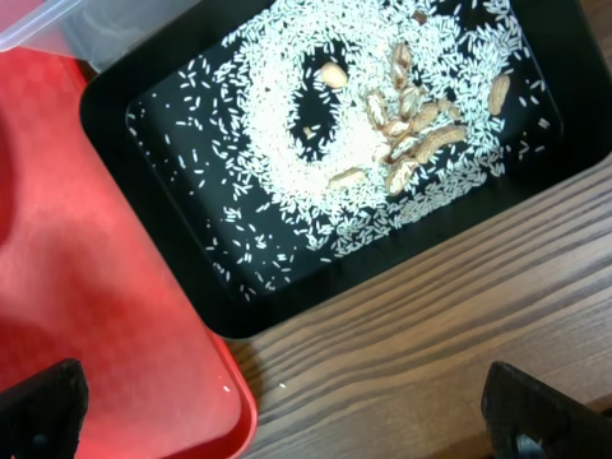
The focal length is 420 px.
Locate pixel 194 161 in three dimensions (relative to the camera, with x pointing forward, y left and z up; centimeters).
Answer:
(28.3, 7.8, 4.7)

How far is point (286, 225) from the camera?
28.9cm

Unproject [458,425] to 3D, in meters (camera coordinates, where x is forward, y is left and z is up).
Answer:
(0.315, -0.114, -0.147)

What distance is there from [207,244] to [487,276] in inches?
7.75

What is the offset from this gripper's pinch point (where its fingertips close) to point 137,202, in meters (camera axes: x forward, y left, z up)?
(0.164, 0.103, 0.052)

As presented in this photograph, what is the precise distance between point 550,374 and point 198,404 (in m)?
0.26

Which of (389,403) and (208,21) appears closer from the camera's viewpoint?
(208,21)

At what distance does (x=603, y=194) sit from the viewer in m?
0.27

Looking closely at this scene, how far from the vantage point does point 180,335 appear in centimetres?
31.3

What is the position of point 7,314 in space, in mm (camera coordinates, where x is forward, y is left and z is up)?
(318, 241, -68)

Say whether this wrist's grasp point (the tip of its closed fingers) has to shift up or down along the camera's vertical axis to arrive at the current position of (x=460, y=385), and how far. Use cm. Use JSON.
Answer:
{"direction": "down", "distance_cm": 8.0}

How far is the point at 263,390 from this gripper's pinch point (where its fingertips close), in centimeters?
24.4

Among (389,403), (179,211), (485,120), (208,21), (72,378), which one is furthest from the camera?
(389,403)

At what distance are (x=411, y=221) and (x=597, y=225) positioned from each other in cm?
11.9

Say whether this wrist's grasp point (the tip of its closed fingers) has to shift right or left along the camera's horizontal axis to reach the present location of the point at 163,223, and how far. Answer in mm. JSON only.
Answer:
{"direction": "left", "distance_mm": 90}

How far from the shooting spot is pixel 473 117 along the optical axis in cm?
26.7

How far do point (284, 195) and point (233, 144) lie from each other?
49 mm

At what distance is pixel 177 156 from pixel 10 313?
19.2cm

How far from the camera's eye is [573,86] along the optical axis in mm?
246

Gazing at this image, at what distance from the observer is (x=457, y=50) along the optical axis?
0.26 m

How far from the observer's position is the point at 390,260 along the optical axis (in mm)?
264

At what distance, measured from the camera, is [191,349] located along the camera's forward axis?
1.031 ft

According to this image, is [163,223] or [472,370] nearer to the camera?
[163,223]

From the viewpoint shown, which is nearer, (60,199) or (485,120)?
(485,120)

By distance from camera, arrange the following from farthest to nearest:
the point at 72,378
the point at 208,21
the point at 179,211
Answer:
the point at 179,211 > the point at 208,21 > the point at 72,378

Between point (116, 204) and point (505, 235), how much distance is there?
272 mm

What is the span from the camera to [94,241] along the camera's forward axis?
0.30 metres
